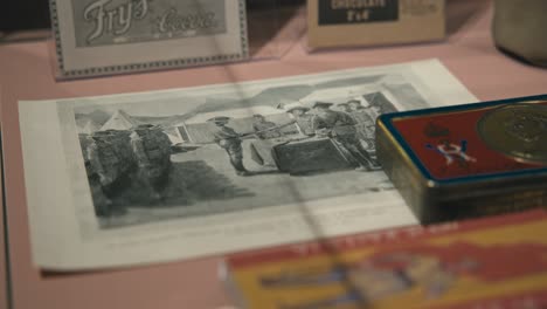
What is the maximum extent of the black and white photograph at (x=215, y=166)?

23.5 cm.

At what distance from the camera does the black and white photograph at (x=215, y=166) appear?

64.9 cm.

